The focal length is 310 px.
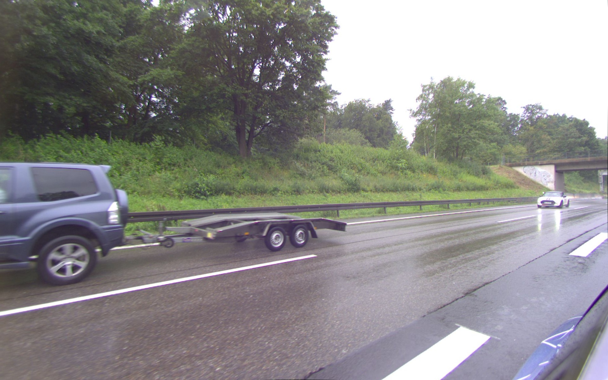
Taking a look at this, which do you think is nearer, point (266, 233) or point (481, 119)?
point (266, 233)

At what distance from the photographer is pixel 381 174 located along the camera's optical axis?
87.8 ft

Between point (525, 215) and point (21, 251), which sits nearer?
point (21, 251)

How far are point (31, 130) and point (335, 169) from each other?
793 inches

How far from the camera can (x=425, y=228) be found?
11.8 m

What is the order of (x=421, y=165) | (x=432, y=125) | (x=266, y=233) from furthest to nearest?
1. (x=432, y=125)
2. (x=421, y=165)
3. (x=266, y=233)

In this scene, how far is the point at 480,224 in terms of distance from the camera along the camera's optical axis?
13.3m

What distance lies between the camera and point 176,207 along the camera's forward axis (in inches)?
425

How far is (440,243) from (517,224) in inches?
268

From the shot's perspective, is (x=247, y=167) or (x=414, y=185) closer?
(x=247, y=167)

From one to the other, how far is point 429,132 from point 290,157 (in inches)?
886

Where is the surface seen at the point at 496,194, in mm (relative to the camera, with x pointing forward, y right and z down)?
(33967, 21249, 841)

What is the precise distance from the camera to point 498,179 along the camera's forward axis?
38.9m

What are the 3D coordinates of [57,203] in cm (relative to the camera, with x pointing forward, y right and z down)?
(486, -375, 26)

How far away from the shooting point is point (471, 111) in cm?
4343

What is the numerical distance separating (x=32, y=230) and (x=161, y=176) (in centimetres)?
910

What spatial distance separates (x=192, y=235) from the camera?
6834mm

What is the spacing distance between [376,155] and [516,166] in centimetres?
3891

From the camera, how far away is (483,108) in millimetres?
41436

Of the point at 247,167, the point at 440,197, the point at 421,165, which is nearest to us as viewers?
the point at 247,167

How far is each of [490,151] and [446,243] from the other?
7591cm

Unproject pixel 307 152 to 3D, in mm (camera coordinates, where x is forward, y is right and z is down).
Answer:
(25571, 605, -2649)

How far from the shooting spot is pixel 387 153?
3073cm
